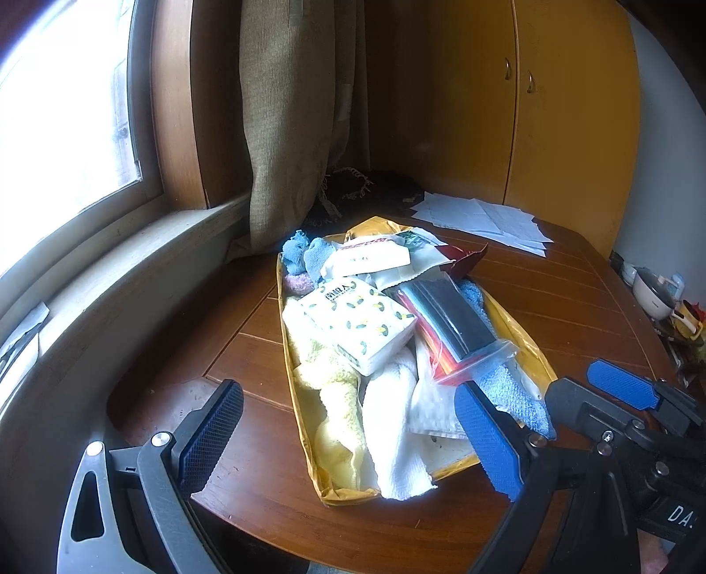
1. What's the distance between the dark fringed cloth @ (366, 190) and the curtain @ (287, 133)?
Roughly 257 millimeters
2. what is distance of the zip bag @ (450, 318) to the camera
Roughly 166 millimeters
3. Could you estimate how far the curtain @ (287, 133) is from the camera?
Roughly 300 millimeters
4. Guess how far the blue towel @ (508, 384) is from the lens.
Roughly 141 millimeters
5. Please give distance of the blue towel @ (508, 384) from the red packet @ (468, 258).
Roughly 118 millimeters
